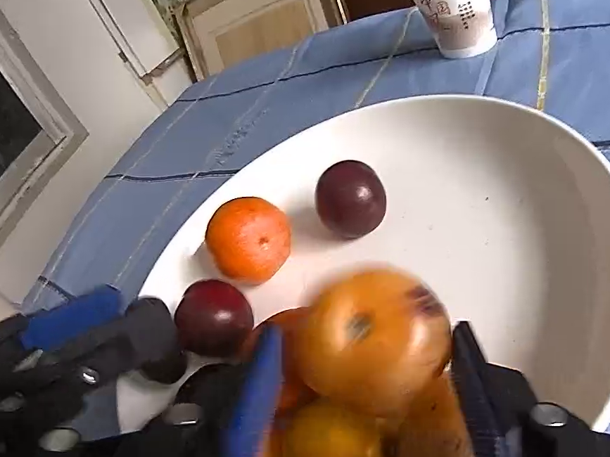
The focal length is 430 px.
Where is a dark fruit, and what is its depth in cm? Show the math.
Location: (350, 198)
Edges: (350, 160), (350, 237)
Apparent size = 237 - 160 = 77 px
Actual size ~ 4.0 cm
Distance from the camera = focal length * actual size / apparent size = 430 * 4.0 / 77 = 22.3 cm
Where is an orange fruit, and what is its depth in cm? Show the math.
Location: (249, 230)
Edges: (205, 240), (290, 240)
Apparent size = 290 - 205 = 85 px
Actual size ~ 4.5 cm
Distance from the camera = focal length * actual size / apparent size = 430 * 4.5 / 85 = 22.8 cm
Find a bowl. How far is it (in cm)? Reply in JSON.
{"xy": [511, 214], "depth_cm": 20.2}
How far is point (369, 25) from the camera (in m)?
0.482
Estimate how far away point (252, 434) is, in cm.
7.9
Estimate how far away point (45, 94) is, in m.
1.066
